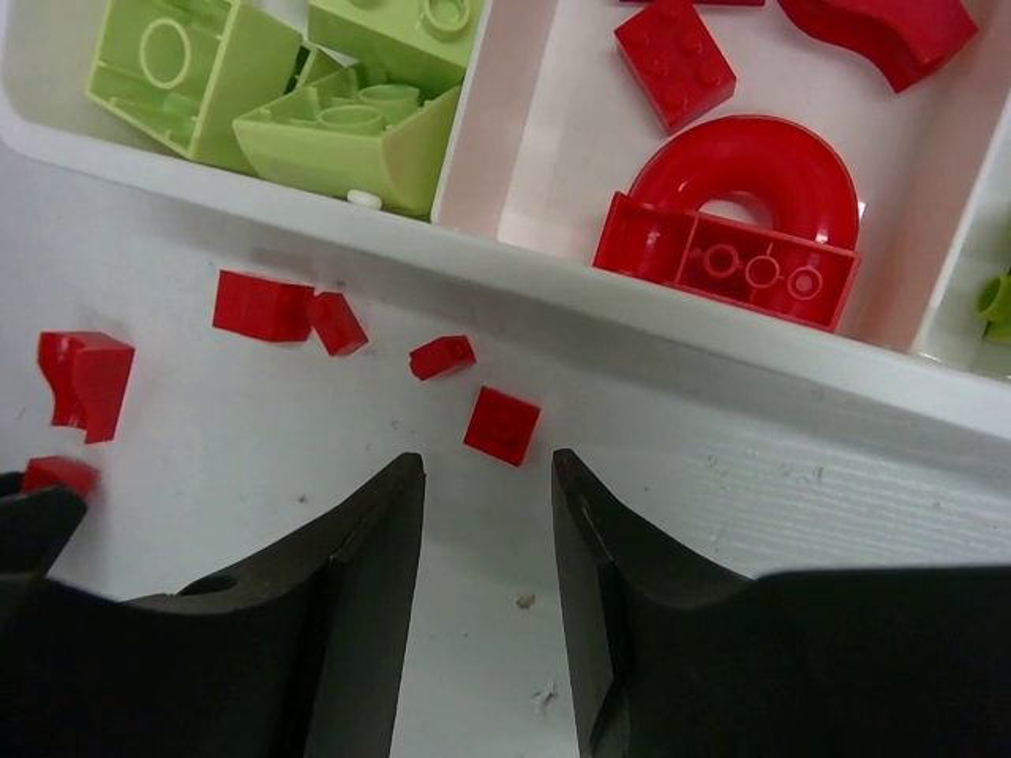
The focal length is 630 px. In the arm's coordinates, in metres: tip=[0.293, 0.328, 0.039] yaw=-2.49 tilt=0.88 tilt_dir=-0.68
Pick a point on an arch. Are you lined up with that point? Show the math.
Arch: at (735, 206)
Where the gripper would land if it went straight down: (499, 457)
Gap right in the image ≈ 0.056 m
Gap up in the image ≈ 0.057 m
Image right, in the arm's axes = (cos(yaw), sin(yaw)) = (cos(-2.49), sin(-2.49)) = (-0.795, -0.606)
Image up, in the arm's axes = (-sin(yaw), cos(yaw)) = (0.606, -0.795)
Move = gap right · image right + gap up · image up = 0.056 · (-0.795, -0.606) + 0.057 · (0.606, -0.795) = (-0.010, -0.079) m
Goal = tip + move = (0.293, 0.328) + (-0.010, -0.079) = (0.283, 0.249) m
Distance to move = √((-0.010)² + (-0.079)²) = 0.080 m
Lined up (within 0.02 m)? 0.080 ≥ 0.02, so no
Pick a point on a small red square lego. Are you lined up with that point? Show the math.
Small red square lego: at (503, 425)
Where the gripper would land if it went straight down: (499, 457)
Gap right in the image ≈ 0.001 m
Gap up in the image ≈ 0.008 m
Image right, in the arm's axes = (cos(yaw), sin(yaw)) = (cos(-2.49), sin(-2.49)) = (-0.795, -0.606)
Image up, in the arm's axes = (-sin(yaw), cos(yaw)) = (0.606, -0.795)
Move = gap right · image right + gap up · image up = 0.001 · (-0.795, -0.606) + 0.008 · (0.606, -0.795) = (0.004, -0.007) m
Goal = tip + move = (0.293, 0.328) + (0.004, -0.007) = (0.297, 0.321) m
Distance to move = √(0.004² + (-0.007)²) = 0.008 m
Lined up (within 0.02 m)? 0.008 < 0.02, so yes
